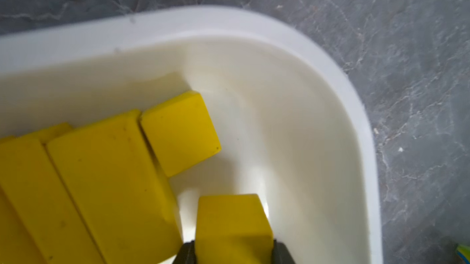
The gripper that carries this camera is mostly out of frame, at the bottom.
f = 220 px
To reach the white tub at (372, 200), the hand has to go right.
